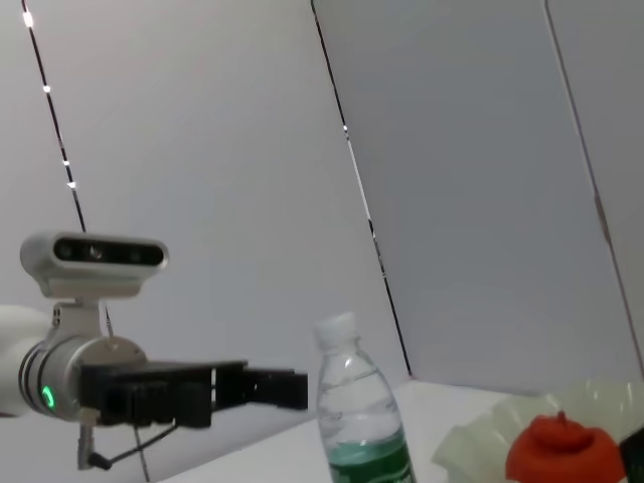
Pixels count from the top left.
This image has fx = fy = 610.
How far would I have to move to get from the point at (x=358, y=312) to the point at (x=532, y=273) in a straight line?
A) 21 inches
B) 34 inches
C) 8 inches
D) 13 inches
D
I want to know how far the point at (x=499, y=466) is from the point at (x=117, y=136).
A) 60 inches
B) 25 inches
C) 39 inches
B
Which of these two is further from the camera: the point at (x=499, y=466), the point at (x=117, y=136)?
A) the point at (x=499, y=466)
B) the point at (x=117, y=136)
B
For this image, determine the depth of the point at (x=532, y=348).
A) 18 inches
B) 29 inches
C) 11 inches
B
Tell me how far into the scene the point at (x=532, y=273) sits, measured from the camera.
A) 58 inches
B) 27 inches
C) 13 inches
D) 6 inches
B
